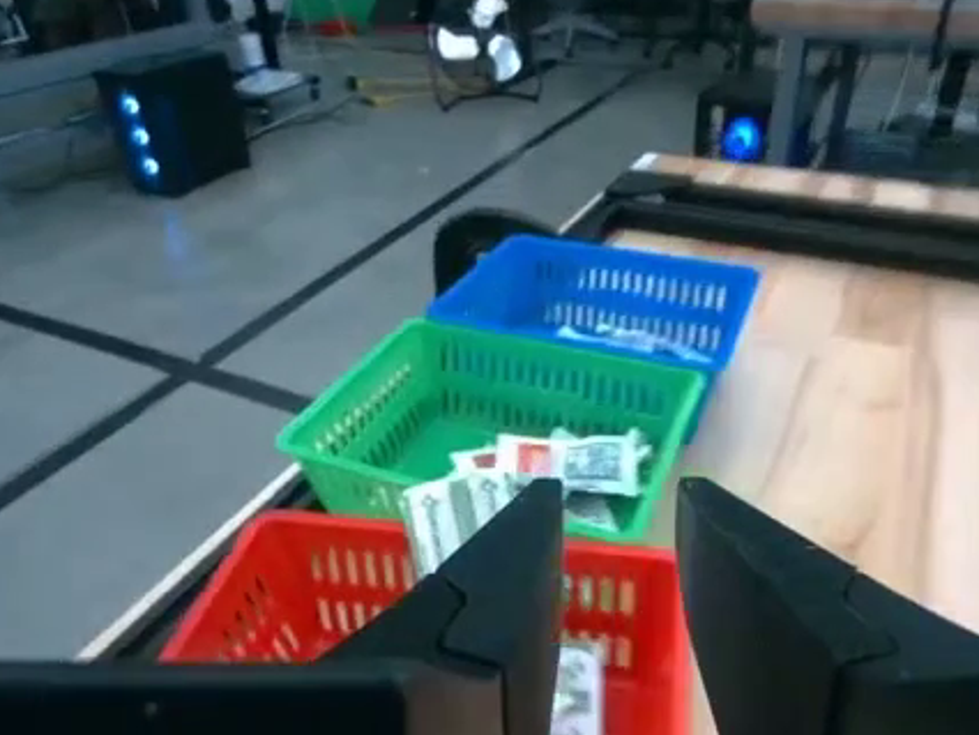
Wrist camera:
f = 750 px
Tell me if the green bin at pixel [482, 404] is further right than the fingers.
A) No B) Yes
A) No
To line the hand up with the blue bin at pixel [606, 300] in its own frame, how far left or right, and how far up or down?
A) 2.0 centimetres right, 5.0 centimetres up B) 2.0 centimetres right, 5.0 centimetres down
B) 2.0 centimetres right, 5.0 centimetres down
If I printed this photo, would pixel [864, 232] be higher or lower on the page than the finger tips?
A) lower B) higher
B) higher
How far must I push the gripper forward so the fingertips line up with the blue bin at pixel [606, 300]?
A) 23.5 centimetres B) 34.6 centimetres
B) 34.6 centimetres
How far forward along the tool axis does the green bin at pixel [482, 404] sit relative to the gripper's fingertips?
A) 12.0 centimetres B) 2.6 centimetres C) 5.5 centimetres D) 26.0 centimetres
D) 26.0 centimetres
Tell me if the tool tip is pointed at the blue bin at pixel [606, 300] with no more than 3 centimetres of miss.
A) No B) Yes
A) No
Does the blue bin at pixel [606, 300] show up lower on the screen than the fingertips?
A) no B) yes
A) no
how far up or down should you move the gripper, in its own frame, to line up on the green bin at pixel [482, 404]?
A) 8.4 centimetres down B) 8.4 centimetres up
A) 8.4 centimetres down
